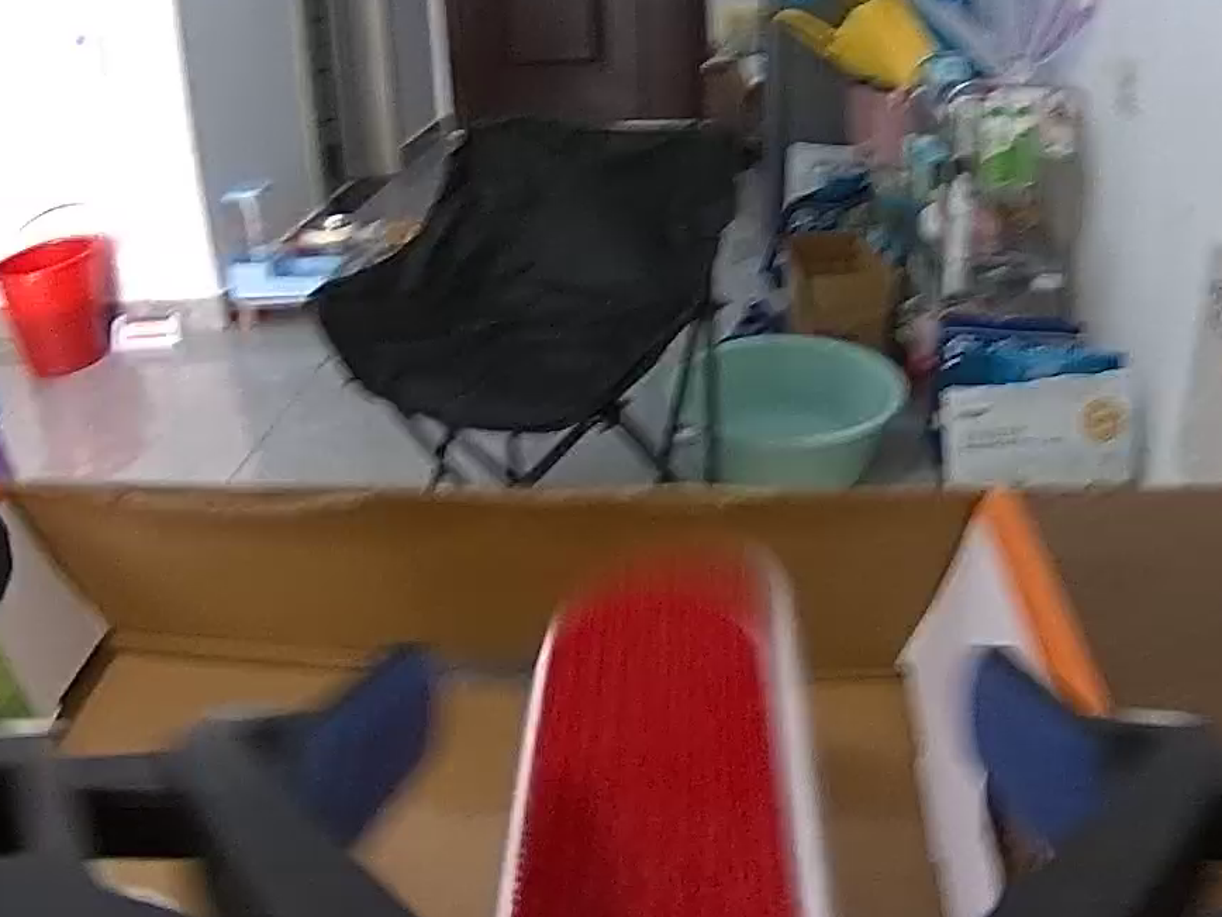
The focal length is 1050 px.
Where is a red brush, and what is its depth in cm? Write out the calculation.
Position in the image: (660, 779)
Edge pixels: (519, 751), (812, 746)
Apparent size = √((812 - 519)² + (751 - 746)²) = 293 px
Real size ≈ 3.5 cm
Depth = focal length × real size / apparent size = 1050 × 3.5 / 293 = 12.5 cm
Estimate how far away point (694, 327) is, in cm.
152.1
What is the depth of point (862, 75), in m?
2.42
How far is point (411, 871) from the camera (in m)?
0.26
